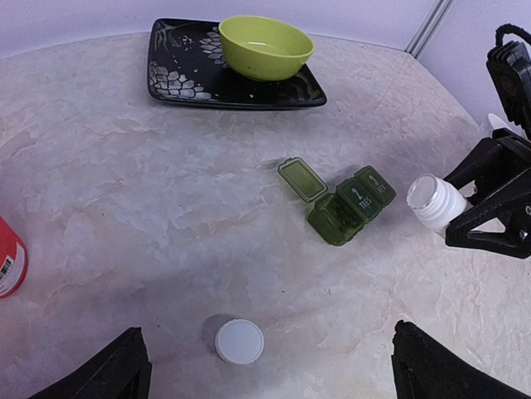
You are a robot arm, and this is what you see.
(1) If the orange bottle located at <13, 253> were nudged toward the picture's centre line, which way would it travel, right or left? Return JSON.
Solution: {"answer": "right"}
(2) Looking through the camera, which side of the white cap located at <238, 338> does the orange bottle located at <13, 253> sit on, right or left? Return JSON.
Solution: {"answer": "left"}
(3) If the white cap located at <238, 338> is to end up where the white bottle located at <436, 201> is now, must it go left or right in the camera view? Return JSON.
Solution: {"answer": "right"}
